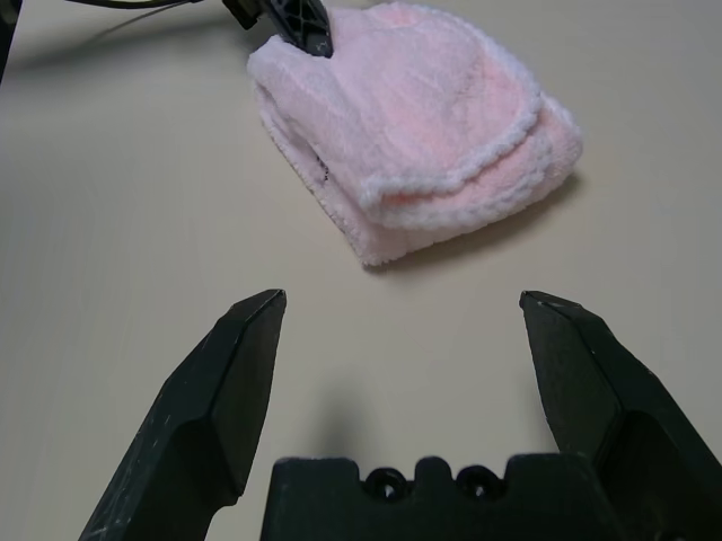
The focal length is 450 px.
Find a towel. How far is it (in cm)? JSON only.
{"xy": [422, 135], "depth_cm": 20.6}
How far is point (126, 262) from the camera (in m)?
0.20
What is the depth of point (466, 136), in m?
0.21
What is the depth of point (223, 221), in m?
0.21
